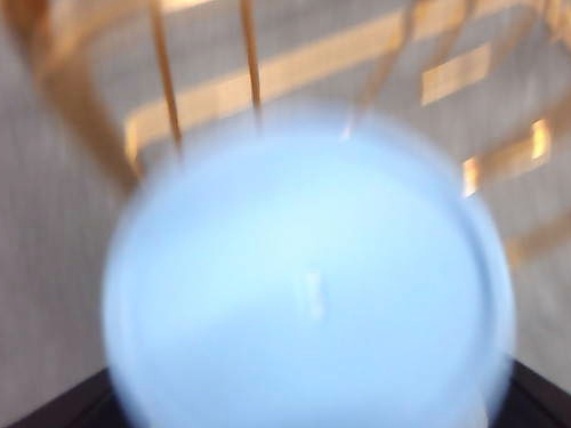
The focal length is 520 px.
- quick check: point (295, 339) or point (369, 93) closer to cam? Answer in JSON.
- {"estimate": "point (295, 339)"}
- How far is the rack seen at (324, 62) from where the picture was taken (inches)? Answer in JSON.
- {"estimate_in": 10.2}
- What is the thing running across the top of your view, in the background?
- It is a blurry tan or orange-brown frame with thin bars and slats, which looks like a rack.
- Camera-to-cup seen at (307, 305) range (inches)? Answer in JSON.
- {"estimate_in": 2.9}
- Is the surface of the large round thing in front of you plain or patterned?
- Plain
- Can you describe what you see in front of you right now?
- A light blue, round object, which looks like a cup, fills much of the view, with dark shapes that are probably my gripper at the bottom corners. Behind it is a tan frame of bars and slats over a grey surface. The whole picture is quite blurry.
